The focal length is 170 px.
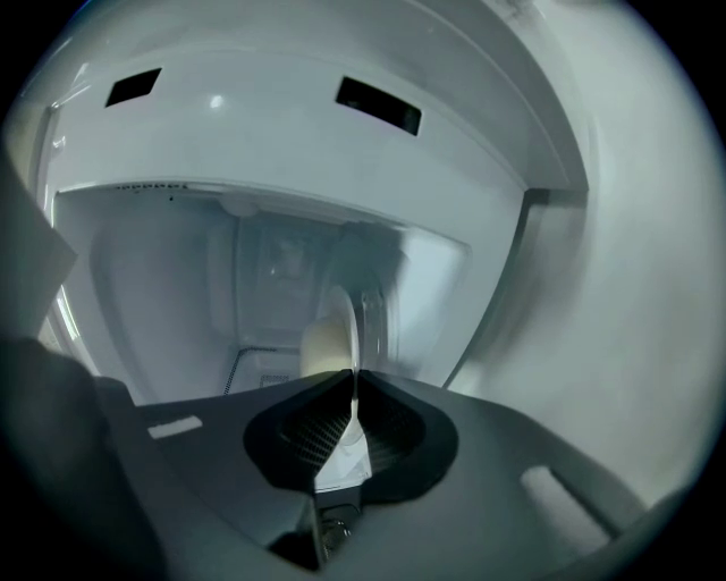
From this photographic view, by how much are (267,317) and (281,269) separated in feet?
0.347

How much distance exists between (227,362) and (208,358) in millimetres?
49

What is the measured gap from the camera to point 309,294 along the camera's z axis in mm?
330

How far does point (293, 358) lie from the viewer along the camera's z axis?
13.41 inches

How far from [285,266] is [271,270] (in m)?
0.027

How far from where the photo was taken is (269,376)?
0.967 feet

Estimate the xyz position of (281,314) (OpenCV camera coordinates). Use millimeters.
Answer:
(-163, 56, 328)

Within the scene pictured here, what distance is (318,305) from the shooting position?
34.1cm

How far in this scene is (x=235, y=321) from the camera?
0.958 ft

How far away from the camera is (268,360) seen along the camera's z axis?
316 millimetres

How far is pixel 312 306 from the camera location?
34.1 cm

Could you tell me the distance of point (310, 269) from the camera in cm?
31.3

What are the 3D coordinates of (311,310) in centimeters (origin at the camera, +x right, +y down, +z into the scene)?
(-10.4, 4.7, 34.4)

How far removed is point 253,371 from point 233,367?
41 mm

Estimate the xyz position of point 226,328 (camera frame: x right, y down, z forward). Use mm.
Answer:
(-257, 78, 271)

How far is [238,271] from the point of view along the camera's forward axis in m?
0.271
